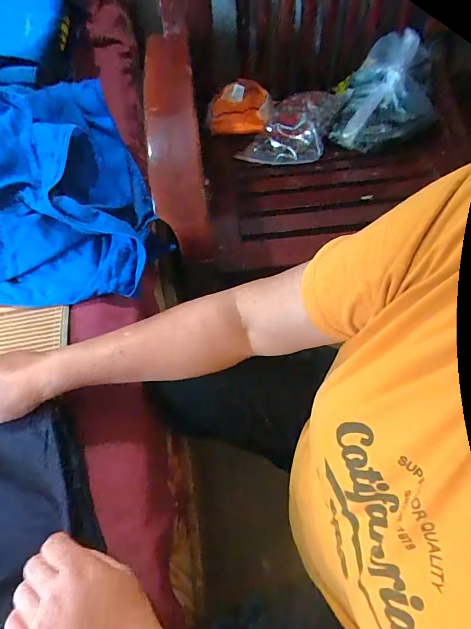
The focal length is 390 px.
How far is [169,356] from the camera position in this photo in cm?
43.1

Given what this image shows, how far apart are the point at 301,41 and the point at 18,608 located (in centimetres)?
112.6

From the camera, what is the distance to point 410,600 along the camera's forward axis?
0.837ft

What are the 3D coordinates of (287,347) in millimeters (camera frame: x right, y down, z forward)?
(56, 36, 424)

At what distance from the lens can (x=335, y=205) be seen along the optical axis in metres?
0.737

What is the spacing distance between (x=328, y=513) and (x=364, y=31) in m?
1.079

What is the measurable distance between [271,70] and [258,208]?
0.516 meters

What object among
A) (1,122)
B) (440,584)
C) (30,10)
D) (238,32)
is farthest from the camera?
(238,32)

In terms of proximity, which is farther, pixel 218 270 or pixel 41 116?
pixel 218 270

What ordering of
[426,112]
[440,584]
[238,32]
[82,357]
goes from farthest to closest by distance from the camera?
[238,32] → [426,112] → [82,357] → [440,584]

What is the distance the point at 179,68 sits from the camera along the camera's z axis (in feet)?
2.095

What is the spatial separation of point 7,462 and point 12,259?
0.888 ft

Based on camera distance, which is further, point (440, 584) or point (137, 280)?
point (137, 280)

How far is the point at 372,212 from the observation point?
725 mm

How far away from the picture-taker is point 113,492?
438 mm

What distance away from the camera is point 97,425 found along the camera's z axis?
1.482 ft

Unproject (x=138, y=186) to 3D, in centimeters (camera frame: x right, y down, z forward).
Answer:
(-14.6, -19.3, 59.0)

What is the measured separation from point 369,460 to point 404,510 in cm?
4.0

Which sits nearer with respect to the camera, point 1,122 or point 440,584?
point 440,584

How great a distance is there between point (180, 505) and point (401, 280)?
44.3 centimetres

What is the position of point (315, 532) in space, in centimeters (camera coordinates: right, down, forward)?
(7.8, 21.5, 38.6)

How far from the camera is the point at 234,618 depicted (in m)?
0.465

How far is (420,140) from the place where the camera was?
778 millimetres
